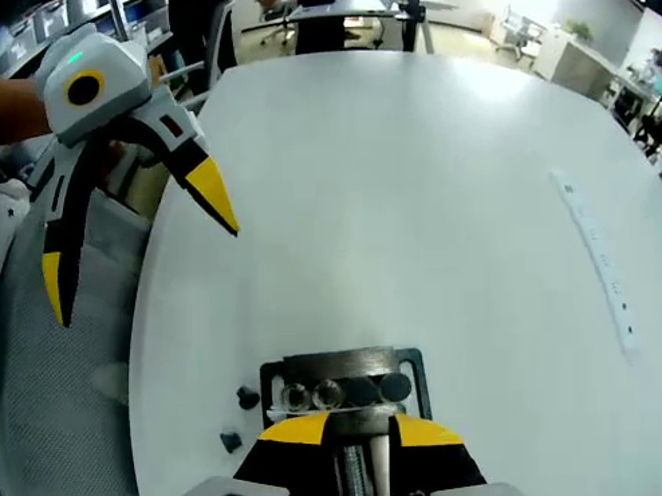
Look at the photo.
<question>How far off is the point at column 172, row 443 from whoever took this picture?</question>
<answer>around 18.8 cm</answer>
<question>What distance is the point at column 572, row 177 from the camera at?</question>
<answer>around 34.3 cm</answer>
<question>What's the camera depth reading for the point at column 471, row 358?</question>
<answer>around 21.8 cm</answer>
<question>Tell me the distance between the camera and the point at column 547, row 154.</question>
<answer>around 37.0 cm</answer>
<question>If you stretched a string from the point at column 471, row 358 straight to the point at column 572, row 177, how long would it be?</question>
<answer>around 38.3 cm</answer>
